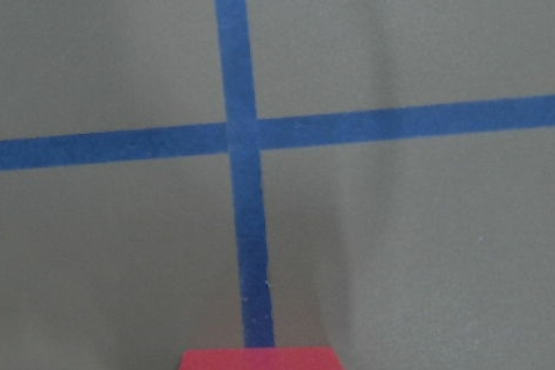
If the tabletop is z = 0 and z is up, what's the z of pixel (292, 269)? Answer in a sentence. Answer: Its height is 0.0 centimeters.
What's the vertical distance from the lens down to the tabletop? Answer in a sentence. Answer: The camera is at 17.6 centimeters.
